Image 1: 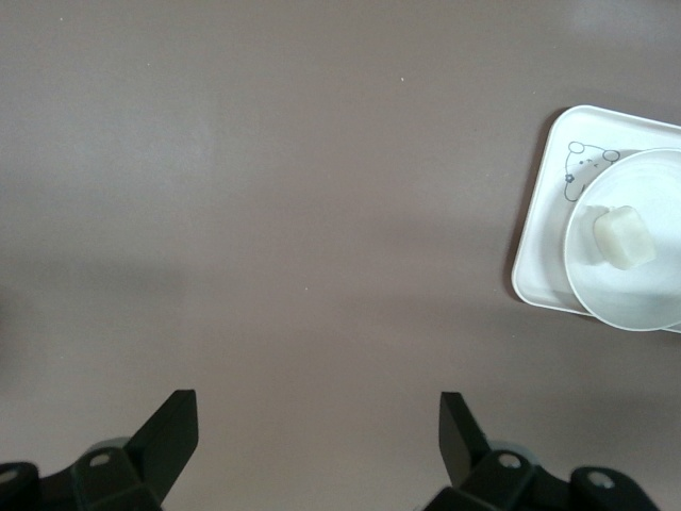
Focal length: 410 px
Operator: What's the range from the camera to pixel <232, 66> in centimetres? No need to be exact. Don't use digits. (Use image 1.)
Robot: Forty-two centimetres.
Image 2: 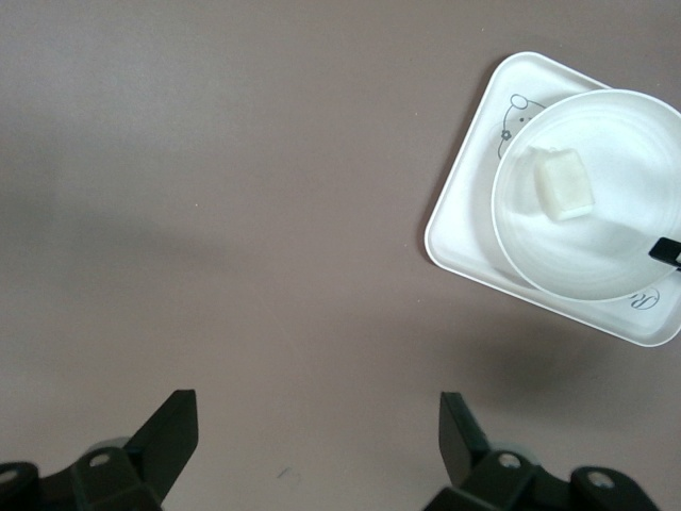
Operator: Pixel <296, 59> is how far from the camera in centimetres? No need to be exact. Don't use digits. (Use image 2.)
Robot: Thirty-nine centimetres.
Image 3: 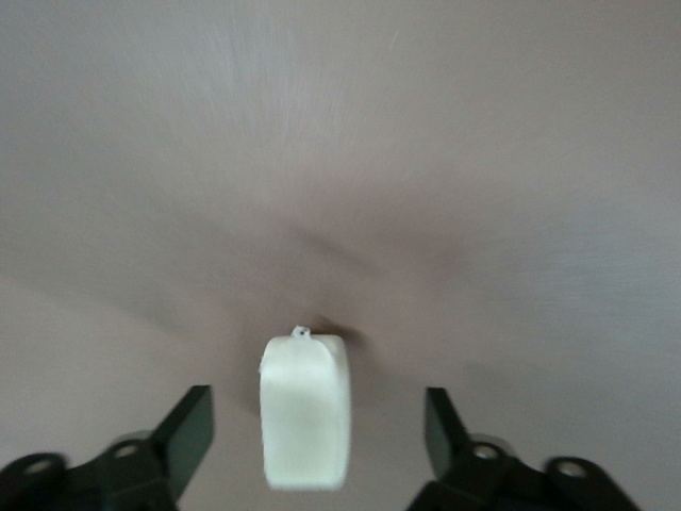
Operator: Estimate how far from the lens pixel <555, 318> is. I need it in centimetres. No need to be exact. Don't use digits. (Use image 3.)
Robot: Nineteen centimetres.
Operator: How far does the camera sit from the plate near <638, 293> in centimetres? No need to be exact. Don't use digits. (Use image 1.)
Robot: Forty-eight centimetres.
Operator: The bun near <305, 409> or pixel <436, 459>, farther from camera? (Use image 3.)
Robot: The bun near <305, 409>.
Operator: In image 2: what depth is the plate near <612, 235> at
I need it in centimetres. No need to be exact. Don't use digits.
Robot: Forty-three centimetres.
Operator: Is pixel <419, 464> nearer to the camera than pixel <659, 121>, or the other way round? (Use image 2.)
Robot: Pixel <659, 121>.
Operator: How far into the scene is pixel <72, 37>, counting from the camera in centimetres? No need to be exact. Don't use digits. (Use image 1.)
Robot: Forty-one centimetres.
